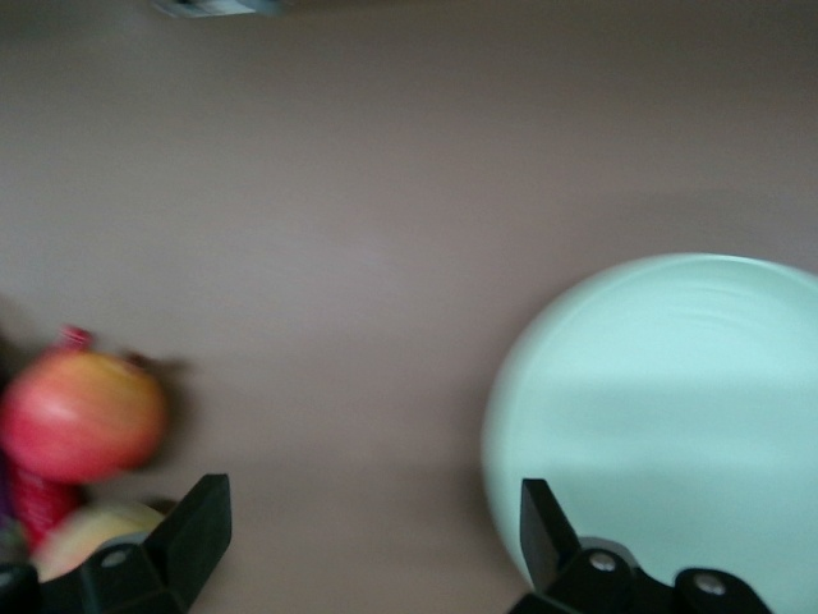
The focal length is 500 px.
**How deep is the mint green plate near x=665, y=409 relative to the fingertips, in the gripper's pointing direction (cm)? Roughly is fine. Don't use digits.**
Twelve centimetres.

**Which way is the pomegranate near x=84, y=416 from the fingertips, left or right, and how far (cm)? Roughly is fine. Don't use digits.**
Left: eighteen centimetres.

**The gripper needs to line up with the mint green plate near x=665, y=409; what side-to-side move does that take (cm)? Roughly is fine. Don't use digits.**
Right: sixteen centimetres.

